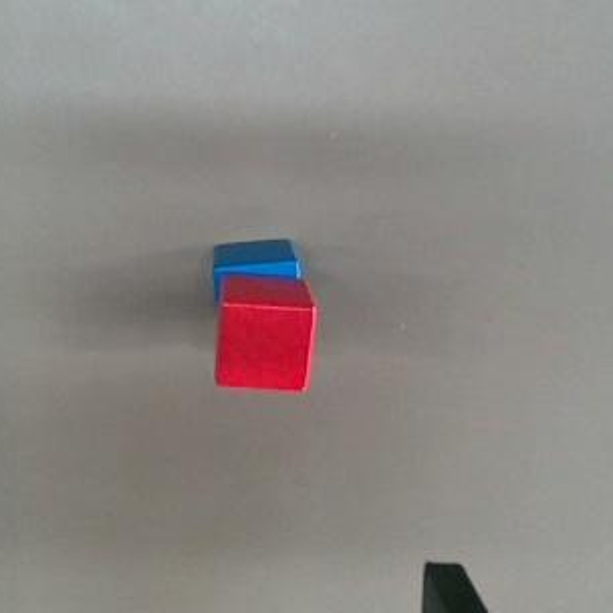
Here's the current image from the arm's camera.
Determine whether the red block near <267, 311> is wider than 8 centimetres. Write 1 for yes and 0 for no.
0
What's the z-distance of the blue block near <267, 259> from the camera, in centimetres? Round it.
It's 45 centimetres away.
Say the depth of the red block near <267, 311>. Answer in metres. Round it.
Close to 0.40 metres.
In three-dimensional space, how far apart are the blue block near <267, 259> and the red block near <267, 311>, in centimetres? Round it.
Best guess: 6 centimetres.
